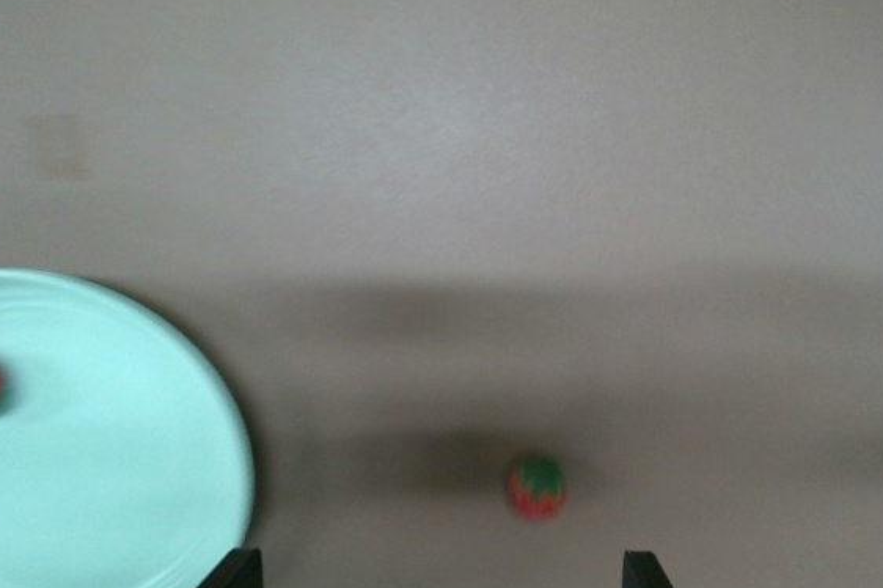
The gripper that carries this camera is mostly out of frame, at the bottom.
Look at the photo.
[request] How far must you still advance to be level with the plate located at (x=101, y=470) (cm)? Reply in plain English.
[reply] 13.4 cm ahead.
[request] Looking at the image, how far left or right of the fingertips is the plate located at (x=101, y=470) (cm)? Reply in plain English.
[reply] Just about 17.9 cm left.
